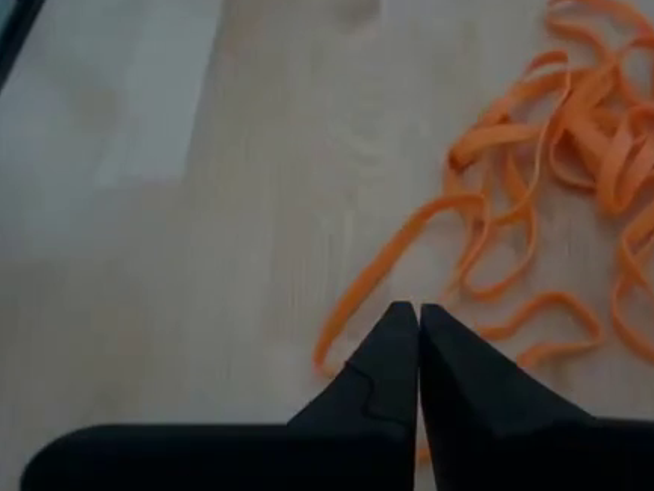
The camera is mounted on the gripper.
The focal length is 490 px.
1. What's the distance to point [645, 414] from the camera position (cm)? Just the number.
12.9
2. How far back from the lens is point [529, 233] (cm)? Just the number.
16.1
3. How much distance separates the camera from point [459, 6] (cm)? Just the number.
22.4
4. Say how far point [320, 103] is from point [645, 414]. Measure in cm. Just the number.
16.4
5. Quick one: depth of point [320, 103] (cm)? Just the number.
21.3
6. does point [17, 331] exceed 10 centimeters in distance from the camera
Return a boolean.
true
